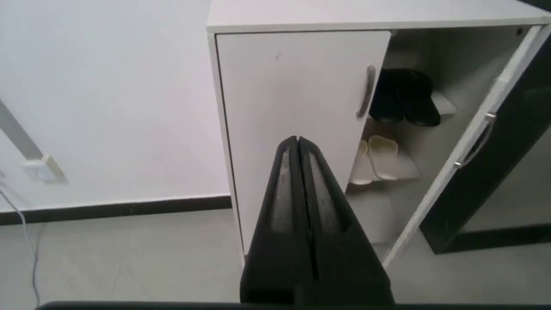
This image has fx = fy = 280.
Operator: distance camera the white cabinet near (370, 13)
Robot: 44.2 centimetres
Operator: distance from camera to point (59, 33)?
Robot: 67.3 centimetres
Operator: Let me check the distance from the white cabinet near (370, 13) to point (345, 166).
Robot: 31.9 centimetres
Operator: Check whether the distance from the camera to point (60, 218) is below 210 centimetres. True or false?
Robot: True
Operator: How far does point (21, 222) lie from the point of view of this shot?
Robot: 110.7 centimetres
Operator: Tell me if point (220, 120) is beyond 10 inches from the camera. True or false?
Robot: True
